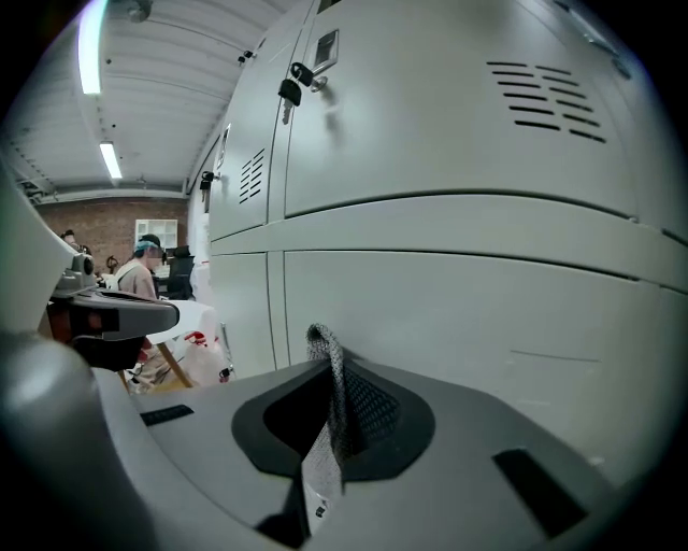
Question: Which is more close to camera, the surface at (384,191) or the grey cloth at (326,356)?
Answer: surface at (384,191)

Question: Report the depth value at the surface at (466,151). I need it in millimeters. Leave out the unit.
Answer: 62

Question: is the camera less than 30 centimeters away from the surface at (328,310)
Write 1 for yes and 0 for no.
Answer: 1

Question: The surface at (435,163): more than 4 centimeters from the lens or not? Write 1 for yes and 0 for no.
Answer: 1

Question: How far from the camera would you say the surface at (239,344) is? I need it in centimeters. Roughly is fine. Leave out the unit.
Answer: 26

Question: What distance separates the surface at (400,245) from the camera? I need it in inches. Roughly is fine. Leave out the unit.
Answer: 4

